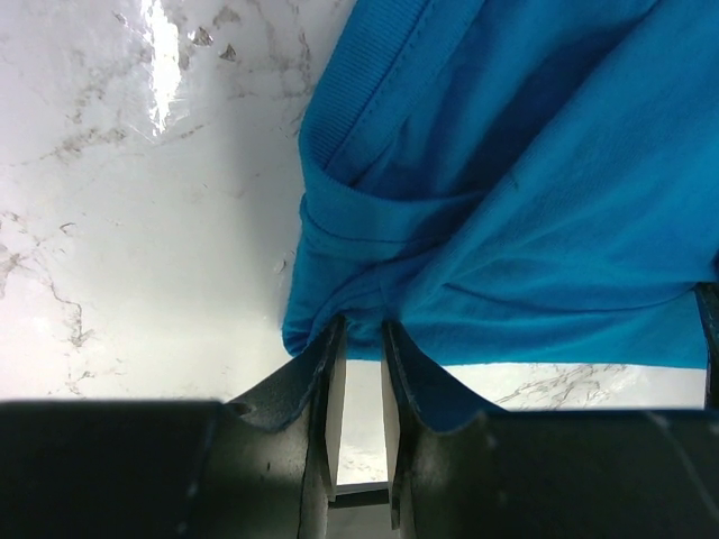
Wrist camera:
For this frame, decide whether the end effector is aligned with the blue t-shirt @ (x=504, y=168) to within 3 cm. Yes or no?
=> No.
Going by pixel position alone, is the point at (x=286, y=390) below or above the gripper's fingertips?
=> Below.
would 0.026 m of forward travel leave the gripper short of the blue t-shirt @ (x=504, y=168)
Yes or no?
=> No.
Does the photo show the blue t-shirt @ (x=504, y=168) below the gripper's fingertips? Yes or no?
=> No.
